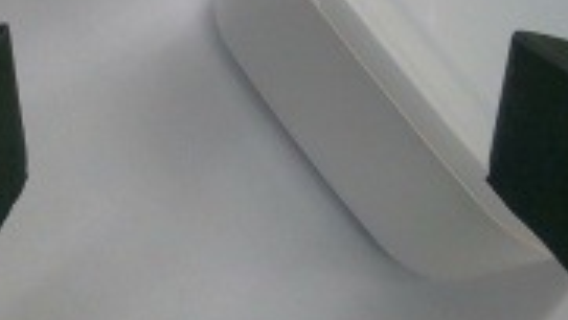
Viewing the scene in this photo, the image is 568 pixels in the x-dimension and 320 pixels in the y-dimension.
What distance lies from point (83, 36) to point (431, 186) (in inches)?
4.01

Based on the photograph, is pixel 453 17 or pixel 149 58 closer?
pixel 453 17

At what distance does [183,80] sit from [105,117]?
0.026 meters

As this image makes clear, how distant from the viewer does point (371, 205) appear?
18.5cm

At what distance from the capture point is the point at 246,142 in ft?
0.636

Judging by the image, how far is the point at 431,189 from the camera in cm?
16.2

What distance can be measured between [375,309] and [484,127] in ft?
0.221

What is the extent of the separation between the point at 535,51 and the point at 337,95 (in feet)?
0.245

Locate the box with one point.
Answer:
(491, 7)

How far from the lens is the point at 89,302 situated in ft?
0.530

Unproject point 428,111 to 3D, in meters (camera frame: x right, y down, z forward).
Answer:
(0.029, -0.010, 0.144)

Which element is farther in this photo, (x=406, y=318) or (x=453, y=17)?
(x=406, y=318)

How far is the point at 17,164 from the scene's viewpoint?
0.100 m

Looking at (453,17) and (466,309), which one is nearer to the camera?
(453,17)

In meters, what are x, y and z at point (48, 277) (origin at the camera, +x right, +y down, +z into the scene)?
(-0.056, 0.028, 0.160)

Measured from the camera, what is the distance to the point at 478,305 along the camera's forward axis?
8.06 inches

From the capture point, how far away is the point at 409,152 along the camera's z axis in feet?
0.520

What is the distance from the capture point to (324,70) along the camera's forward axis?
0.166 meters
